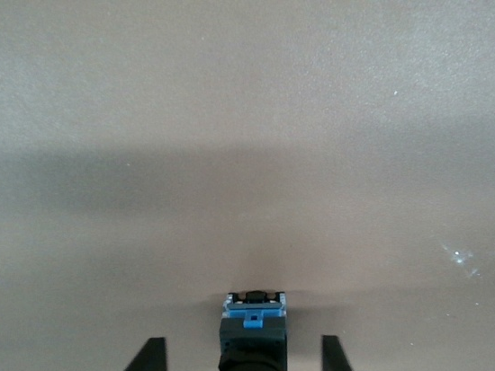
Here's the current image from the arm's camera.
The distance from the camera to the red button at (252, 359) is 14 cm.
